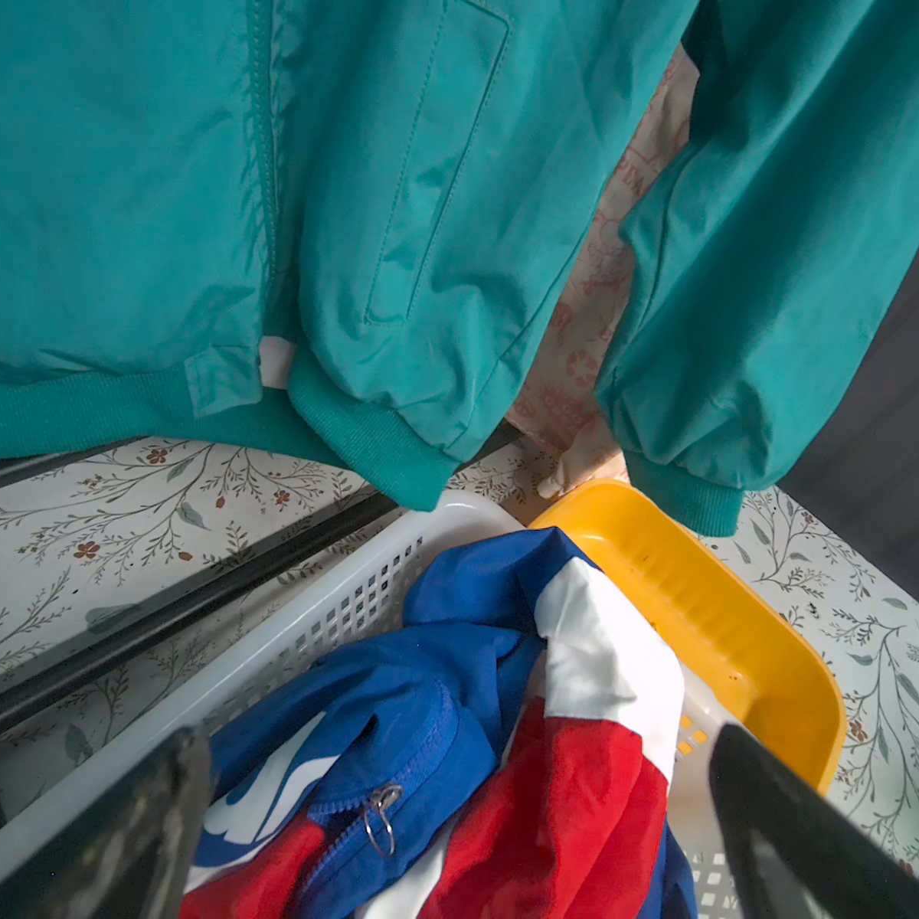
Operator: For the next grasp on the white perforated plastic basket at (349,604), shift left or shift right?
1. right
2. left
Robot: 2.
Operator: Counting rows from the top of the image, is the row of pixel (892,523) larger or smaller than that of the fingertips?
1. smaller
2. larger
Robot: 1.
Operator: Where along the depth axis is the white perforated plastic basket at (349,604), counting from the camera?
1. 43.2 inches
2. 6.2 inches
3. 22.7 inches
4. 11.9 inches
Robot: 4.
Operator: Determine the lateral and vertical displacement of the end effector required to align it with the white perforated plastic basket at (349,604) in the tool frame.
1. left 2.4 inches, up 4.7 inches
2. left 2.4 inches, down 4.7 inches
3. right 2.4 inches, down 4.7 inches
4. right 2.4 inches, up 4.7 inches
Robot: 2.
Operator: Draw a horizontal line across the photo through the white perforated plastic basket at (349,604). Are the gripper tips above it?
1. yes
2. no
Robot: 2.
